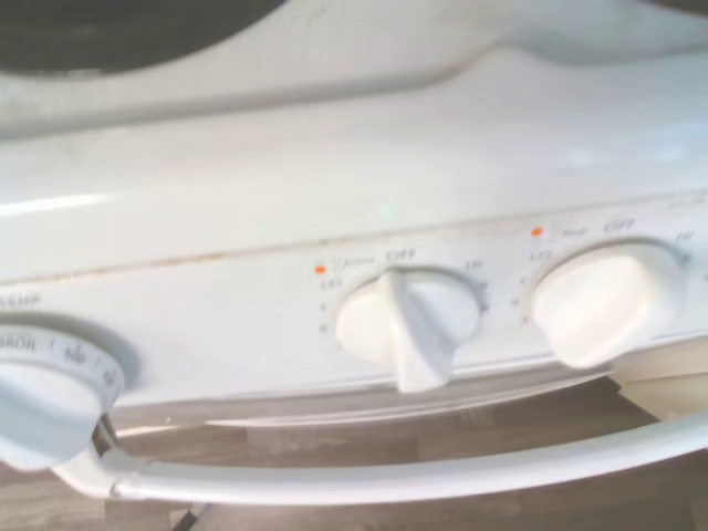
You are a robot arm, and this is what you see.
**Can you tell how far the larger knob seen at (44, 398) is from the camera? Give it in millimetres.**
218 mm from the camera.

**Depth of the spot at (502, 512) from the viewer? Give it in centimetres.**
Estimated at 108 cm.

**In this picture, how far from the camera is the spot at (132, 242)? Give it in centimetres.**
Maybe 20 cm.

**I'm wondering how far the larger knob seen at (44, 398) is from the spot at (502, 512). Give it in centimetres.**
I get 99 cm.

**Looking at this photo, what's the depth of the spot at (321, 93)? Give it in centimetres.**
20 cm.

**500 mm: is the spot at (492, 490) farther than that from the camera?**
No

